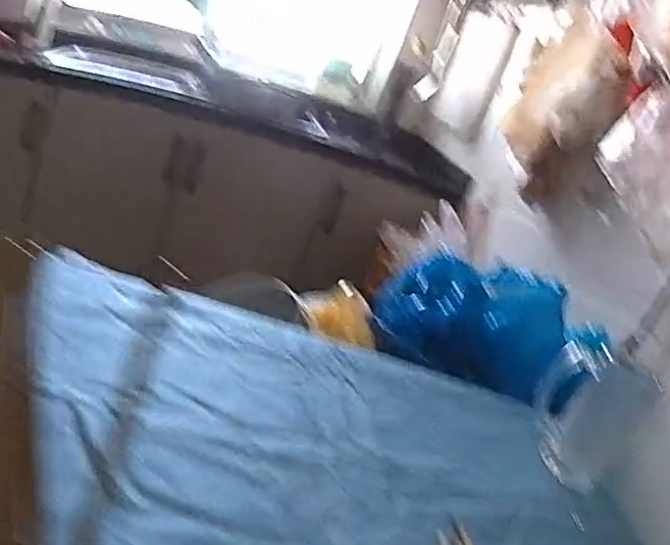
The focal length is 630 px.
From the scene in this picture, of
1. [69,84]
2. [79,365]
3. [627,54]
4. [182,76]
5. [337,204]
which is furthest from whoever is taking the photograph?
[182,76]

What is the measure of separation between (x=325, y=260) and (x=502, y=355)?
2.701 feet

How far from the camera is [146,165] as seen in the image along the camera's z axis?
1507 millimetres

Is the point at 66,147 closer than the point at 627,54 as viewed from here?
No

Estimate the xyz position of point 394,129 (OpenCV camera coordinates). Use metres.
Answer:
(0.204, -0.476, 2.039)

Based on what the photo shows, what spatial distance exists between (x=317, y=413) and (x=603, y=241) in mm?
729

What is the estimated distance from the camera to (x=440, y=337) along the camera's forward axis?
96.9 centimetres

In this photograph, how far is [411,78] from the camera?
77.86 inches

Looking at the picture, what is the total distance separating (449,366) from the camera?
37.97 inches

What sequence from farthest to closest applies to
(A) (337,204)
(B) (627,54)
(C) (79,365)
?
(A) (337,204) > (B) (627,54) > (C) (79,365)

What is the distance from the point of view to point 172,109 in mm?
1465

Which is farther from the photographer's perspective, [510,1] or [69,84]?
[510,1]

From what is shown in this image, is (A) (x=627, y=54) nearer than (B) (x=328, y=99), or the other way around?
(A) (x=627, y=54)

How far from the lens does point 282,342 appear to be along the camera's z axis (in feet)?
2.17

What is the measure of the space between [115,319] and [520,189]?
927mm

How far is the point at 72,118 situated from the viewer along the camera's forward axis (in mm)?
1431

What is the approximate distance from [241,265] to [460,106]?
78.8cm

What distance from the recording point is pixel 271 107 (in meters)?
1.64

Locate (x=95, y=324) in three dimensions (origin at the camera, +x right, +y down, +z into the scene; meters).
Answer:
(-0.220, 0.043, 0.547)

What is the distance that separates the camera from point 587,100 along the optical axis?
1057 millimetres

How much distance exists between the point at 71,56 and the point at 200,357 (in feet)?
4.45

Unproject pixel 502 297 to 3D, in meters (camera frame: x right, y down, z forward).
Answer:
(0.255, 0.030, 0.933)

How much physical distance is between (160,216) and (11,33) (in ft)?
2.76
